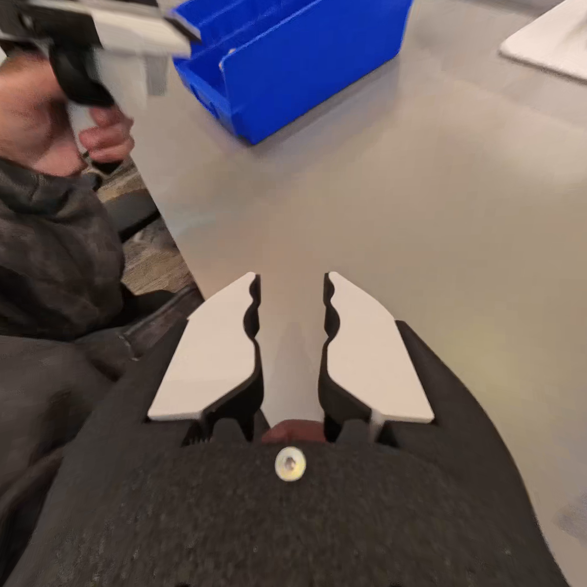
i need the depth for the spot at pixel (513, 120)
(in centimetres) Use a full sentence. Seen from the camera, the spot at pixel (513, 120) lies at a depth of 27.5 cm.
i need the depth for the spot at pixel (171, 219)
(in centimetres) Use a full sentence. Seen from the camera, the spot at pixel (171, 219) lies at a depth of 32.0 cm.
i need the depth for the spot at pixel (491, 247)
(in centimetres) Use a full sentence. Seen from the camera, the spot at pixel (491, 247) lies at a depth of 22.1 cm.
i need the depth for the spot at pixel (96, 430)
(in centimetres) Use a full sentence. Seen from the camera, the spot at pixel (96, 430) lies at a depth of 5.8 cm.
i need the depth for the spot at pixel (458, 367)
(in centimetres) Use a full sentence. Seen from the camera, the spot at pixel (458, 367) lies at a depth of 18.7 cm.
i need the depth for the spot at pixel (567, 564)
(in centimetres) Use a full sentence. Seen from the camera, the spot at pixel (567, 564) lies at a depth of 13.6 cm.
